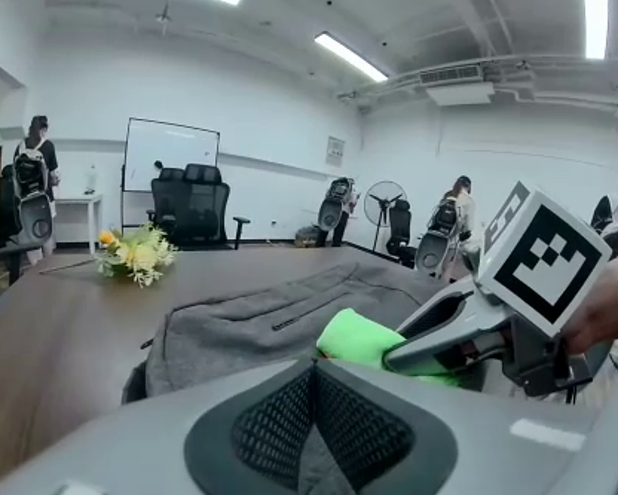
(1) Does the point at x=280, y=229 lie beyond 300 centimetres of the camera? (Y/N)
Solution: Y
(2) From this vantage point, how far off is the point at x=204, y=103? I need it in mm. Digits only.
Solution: 2726
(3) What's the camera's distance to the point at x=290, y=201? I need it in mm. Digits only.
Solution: 4071
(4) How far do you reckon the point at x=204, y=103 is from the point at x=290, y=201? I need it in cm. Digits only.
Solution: 214.6
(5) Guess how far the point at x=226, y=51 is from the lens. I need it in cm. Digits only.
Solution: 260.3
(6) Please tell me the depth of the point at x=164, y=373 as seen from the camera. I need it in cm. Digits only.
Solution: 15.7
